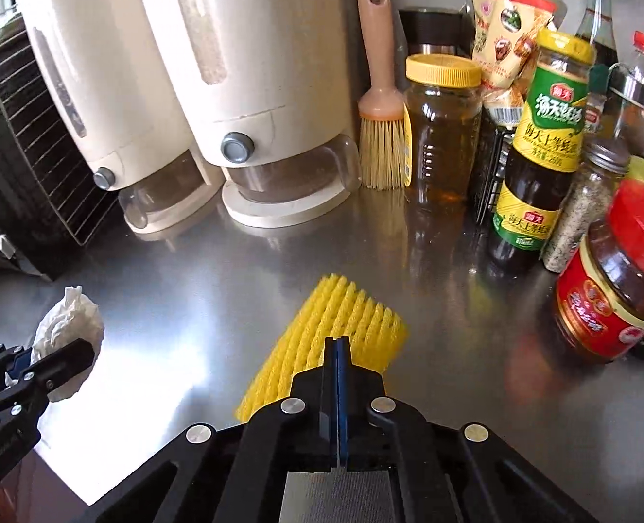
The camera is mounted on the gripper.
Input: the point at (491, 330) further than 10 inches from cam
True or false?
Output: false
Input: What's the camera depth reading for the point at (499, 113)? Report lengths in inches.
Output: 7.1
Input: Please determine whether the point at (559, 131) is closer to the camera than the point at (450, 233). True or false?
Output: true
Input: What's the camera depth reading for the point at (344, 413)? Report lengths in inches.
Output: 2.9
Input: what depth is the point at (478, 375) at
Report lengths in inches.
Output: 6.4
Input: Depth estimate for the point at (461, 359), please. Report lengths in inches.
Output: 6.8
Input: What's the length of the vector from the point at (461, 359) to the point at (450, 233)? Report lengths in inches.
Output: 4.6
